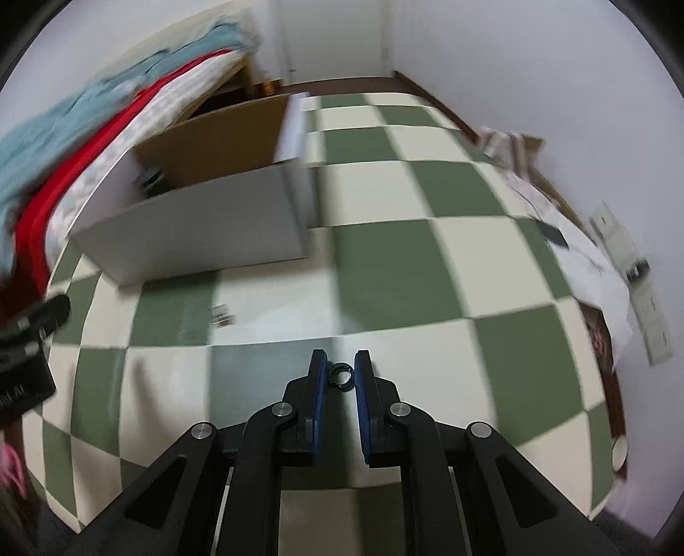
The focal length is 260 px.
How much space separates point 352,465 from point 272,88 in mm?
2314

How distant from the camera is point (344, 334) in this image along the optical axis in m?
0.140

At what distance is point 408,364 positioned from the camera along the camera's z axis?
12.9cm

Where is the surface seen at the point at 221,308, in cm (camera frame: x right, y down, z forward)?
(-7.4, 1.1, 15.2)

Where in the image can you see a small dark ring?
(341, 377)

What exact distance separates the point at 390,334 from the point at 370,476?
75mm

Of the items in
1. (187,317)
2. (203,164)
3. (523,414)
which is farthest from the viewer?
(203,164)

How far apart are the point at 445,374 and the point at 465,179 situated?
175 millimetres

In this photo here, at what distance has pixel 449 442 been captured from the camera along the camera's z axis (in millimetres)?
62

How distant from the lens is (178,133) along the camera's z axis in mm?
174

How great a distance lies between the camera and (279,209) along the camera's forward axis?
0.428ft

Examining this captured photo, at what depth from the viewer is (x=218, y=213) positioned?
0.127 meters

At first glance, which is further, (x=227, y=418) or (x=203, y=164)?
(x=203, y=164)

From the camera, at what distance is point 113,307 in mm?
157

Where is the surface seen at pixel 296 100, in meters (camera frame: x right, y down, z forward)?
(-0.032, -0.137, 0.152)

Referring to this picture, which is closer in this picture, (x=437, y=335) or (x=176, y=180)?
(x=437, y=335)

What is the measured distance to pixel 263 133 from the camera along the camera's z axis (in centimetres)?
19.5

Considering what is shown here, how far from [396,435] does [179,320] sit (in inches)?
5.84
